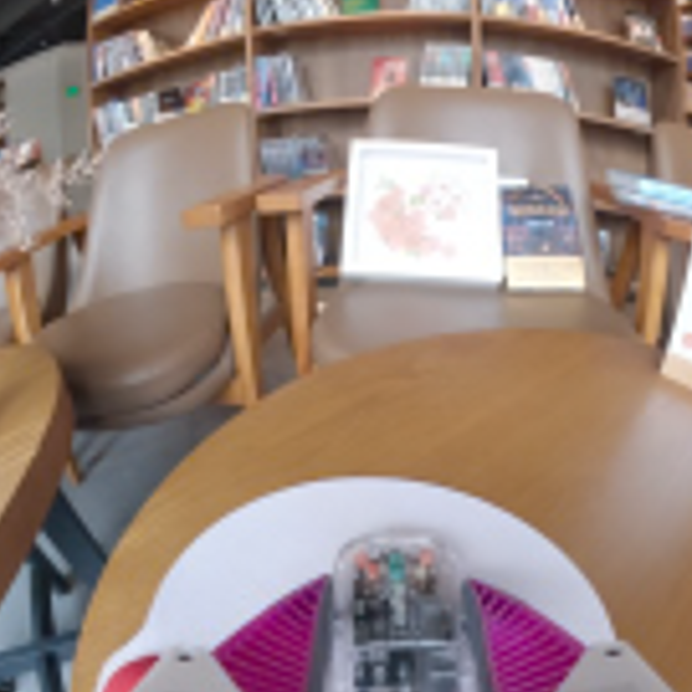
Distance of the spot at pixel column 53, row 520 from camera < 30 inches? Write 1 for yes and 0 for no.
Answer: 1
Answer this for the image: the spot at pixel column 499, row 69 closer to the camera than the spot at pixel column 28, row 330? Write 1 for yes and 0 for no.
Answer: 0
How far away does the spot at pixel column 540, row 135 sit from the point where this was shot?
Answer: Somewhere near 32.3 inches.
